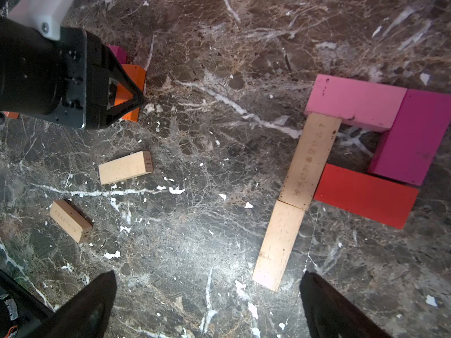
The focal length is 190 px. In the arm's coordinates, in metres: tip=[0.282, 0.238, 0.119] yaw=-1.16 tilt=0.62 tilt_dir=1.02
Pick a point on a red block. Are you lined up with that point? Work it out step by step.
Red block: pixel (380, 200)
Where the gripper would land if it went straight down: (247, 230)
Error right in the image ≈ 0.102 m
Error up in the image ≈ 0.034 m
Image right, in the arm's axes = (cos(yaw), sin(yaw)) = (cos(-1.16), sin(-1.16)) = (0.399, -0.917)
Image up, in the arm's axes = (-sin(yaw), cos(yaw)) = (0.917, 0.399)
Move = error right · image right + error up · image up = 0.102 · (0.399, -0.917) + 0.034 · (0.917, 0.399) = (0.072, -0.080) m
Goal = tip + move = (0.282, 0.238) + (0.072, -0.080) = (0.354, 0.158) m
Distance to move = √(0.072² + (-0.080)²) = 0.108 m
Lined up (within 0.02 m)? 0.108 ≥ 0.02, so no
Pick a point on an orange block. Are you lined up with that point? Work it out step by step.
Orange block: pixel (134, 71)
Where the gripper would land if it went straight down: (247, 230)
Error right in the image ≈ -0.130 m
Error up in the image ≈ 0.169 m
Image right, in the arm's axes = (cos(yaw), sin(yaw)) = (cos(-1.16), sin(-1.16)) = (0.399, -0.917)
Image up, in the arm's axes = (-sin(yaw), cos(yaw)) = (0.917, 0.399)
Move = error right · image right + error up · image up = -0.130 · (0.399, -0.917) + 0.169 · (0.917, 0.399) = (0.103, 0.187) m
Goal = tip + move = (0.282, 0.238) + (0.103, 0.187) = (0.385, 0.425) m
Distance to move = √(0.103² + 0.187²) = 0.213 m
Lined up (within 0.02 m)? 0.213 ≥ 0.02, so no
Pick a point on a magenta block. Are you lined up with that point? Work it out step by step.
Magenta block: pixel (119, 49)
Where the gripper would land if it went straight down: (247, 230)
Error right in the image ≈ -0.155 m
Error up in the image ≈ 0.200 m
Image right, in the arm's axes = (cos(yaw), sin(yaw)) = (cos(-1.16), sin(-1.16)) = (0.399, -0.917)
Image up, in the arm's axes = (-sin(yaw), cos(yaw)) = (0.917, 0.399)
Move = error right · image right + error up · image up = -0.155 · (0.399, -0.917) + 0.200 · (0.917, 0.399) = (0.122, 0.222) m
Goal = tip + move = (0.282, 0.238) + (0.122, 0.222) = (0.404, 0.460) m
Distance to move = √(0.122² + 0.222²) = 0.253 m
Lined up (within 0.02 m)? 0.253 ≥ 0.02, so no
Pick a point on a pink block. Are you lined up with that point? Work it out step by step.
Pink block: pixel (365, 103)
Where the gripper would land if it went straight down: (247, 230)
Error right in the image ≈ 0.094 m
Error up in the image ≈ 0.102 m
Image right, in the arm's axes = (cos(yaw), sin(yaw)) = (cos(-1.16), sin(-1.16)) = (0.399, -0.917)
Image up, in the arm's axes = (-sin(yaw), cos(yaw)) = (0.917, 0.399)
Move = error right · image right + error up · image up = 0.094 · (0.399, -0.917) + 0.102 · (0.917, 0.399) = (0.131, -0.045) m
Goal = tip + move = (0.282, 0.238) + (0.131, -0.045) = (0.413, 0.193) m
Distance to move = √(0.131² + (-0.045)²) = 0.139 m
Lined up (within 0.02 m)? 0.139 ≥ 0.02, so no
